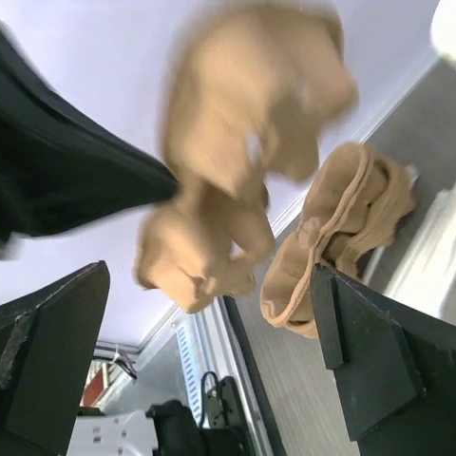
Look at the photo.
the brown pulp cup carrier at pixel [359, 197] fingertip range (millimeters): 255
